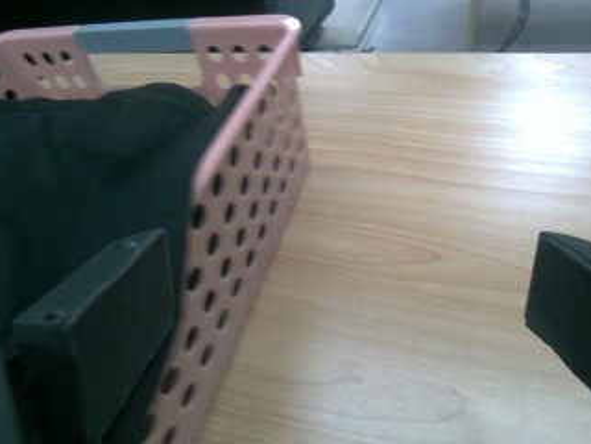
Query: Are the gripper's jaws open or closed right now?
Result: The gripper is open, with its two fingers spread wide apart.
Query: Can you tell how far pixel (x=536, y=224) is from the camera? Answer in cm. Return JSON.
Result: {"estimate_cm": 18.4}
Query: Please tell me the depth of the spot at (x=242, y=230) as seen from the camera. Answer in cm. Return JSON.
Result: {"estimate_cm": 16.9}
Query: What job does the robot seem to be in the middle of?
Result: Possibly handling cloth in a basket
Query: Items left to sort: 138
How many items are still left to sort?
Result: 138 items
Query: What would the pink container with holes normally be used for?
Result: It is normally used for storing or carrying things such as laundry or household items.
Query: What depth does the camera see pixel (x=436, y=32) at? Answer in cm. Return JSON.
Result: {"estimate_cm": 160.8}
